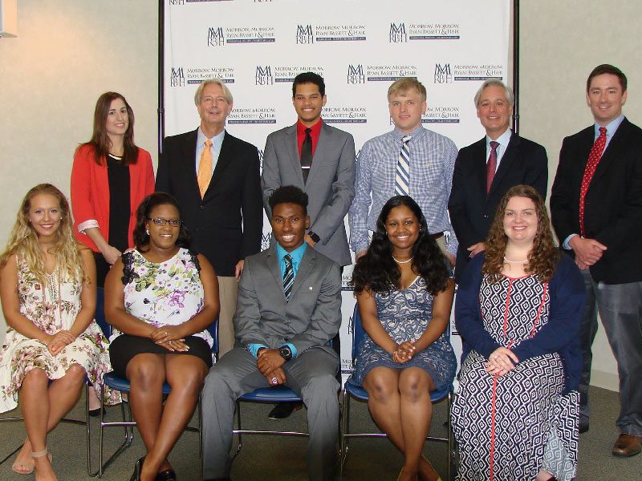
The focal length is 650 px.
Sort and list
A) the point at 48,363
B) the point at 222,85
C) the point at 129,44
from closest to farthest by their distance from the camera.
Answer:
the point at 48,363 < the point at 222,85 < the point at 129,44

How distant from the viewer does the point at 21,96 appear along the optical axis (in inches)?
201

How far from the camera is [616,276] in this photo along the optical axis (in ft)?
11.4

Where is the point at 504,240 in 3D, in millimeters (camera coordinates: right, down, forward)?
(887, 2, 3146)

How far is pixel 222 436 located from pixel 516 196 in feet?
5.83

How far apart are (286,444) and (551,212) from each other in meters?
2.01

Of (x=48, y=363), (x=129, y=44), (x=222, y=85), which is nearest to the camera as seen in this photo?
(x=48, y=363)

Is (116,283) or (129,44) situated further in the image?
(129,44)

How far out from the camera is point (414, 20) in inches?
183

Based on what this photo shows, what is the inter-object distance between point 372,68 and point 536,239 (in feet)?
7.04

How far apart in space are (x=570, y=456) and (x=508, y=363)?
51 cm

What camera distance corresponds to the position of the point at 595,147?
364 cm

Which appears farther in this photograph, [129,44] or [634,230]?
[129,44]

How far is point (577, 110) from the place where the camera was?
490 cm

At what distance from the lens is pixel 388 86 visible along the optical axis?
4718 millimetres

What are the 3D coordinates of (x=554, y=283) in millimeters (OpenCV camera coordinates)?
(1086, 199, 3019)

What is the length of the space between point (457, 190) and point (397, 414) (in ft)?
4.67

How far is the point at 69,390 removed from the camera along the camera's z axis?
10.5 feet

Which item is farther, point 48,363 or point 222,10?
point 222,10

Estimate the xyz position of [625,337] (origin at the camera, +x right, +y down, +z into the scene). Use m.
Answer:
(1.64, 0.53, 3.50)

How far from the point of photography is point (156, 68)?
527 centimetres

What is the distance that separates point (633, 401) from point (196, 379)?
2.34m

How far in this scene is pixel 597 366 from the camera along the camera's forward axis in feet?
16.3
